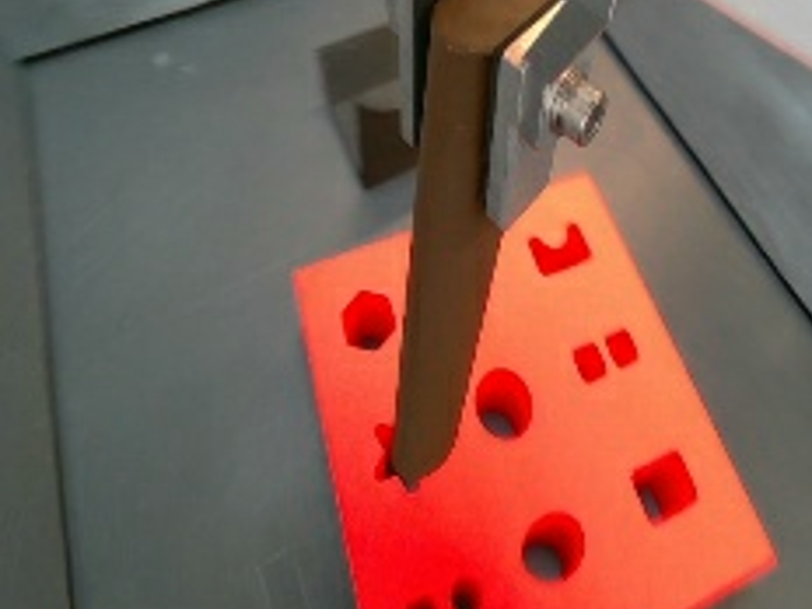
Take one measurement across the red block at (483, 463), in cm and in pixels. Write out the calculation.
Actual size ≈ 22.5 cm
Edges: (342, 511), (694, 394)
Size in pixels = √((694 - 342)² + (511 - 394)²) = 371 px
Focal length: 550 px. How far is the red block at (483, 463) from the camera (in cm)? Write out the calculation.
Depth = focal length × actual size / size in pixels = 550 × 22.5 / 371 = 33.4 cm
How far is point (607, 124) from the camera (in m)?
0.52
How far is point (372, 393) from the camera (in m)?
0.34
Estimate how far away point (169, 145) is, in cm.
47.5
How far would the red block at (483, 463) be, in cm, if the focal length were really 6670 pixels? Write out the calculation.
Depth = focal length × actual size / size in pixels = 6670 × 22.5 / 371 = 404.5 cm
